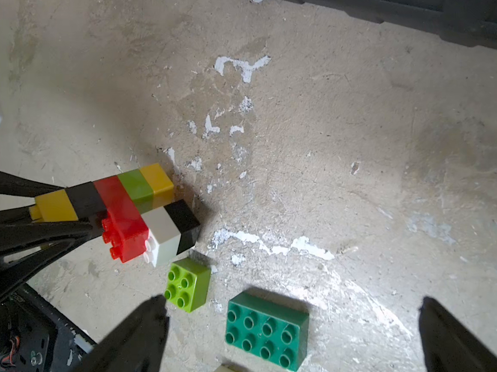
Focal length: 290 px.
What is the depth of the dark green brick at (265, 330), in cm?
22.4
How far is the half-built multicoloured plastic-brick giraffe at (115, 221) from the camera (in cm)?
23.6
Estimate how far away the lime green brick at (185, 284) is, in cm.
26.1
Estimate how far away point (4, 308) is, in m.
0.389
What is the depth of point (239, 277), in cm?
25.5
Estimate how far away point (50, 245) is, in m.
0.215
